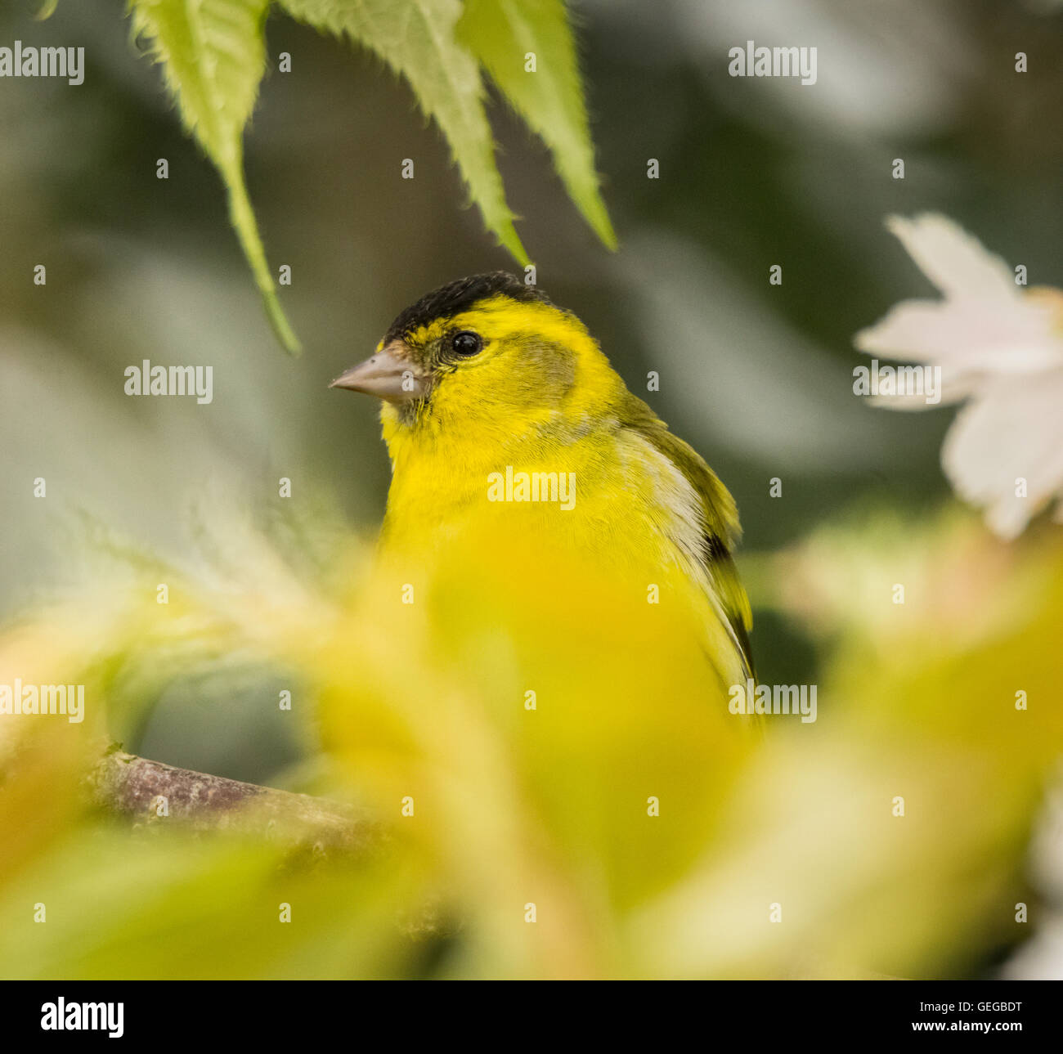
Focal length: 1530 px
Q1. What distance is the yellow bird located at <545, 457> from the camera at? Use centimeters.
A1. Looks like 17.0 cm.

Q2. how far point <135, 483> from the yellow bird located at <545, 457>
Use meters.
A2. It's about 0.054 m.

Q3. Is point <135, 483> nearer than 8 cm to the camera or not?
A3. No

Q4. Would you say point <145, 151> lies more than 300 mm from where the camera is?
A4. No

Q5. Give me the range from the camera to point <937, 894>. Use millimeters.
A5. I'd say 90 mm.

